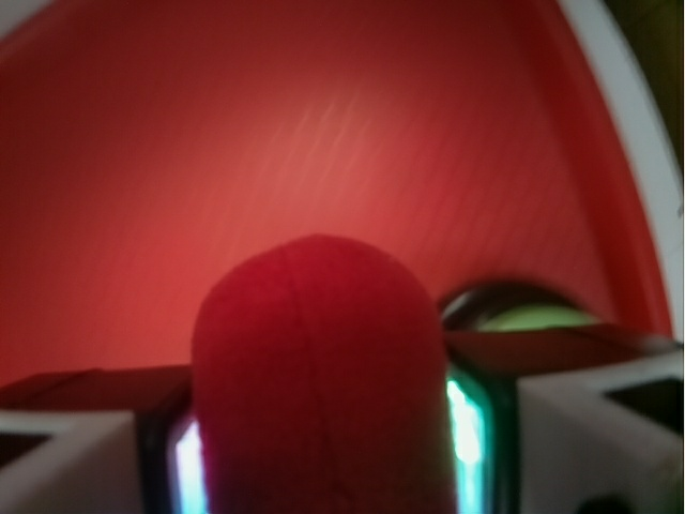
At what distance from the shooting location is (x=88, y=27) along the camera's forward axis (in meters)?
0.15

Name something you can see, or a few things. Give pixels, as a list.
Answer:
- red fruit (318,381)

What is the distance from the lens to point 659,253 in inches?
5.98

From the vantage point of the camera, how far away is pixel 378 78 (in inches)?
5.83

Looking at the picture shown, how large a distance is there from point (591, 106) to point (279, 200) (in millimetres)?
141

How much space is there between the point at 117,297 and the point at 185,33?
0.12 m

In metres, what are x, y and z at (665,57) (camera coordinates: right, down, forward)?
(0.164, -0.099, 0.144)

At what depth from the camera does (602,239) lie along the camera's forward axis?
15.1cm

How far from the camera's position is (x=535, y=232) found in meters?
0.15

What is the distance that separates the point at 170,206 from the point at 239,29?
83mm

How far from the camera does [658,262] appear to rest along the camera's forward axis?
14.8cm

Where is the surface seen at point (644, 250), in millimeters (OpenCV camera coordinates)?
(143, -5, 146)

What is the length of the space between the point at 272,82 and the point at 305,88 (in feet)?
0.05

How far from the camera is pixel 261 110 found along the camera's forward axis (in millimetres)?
151

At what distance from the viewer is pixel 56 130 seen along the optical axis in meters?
0.15
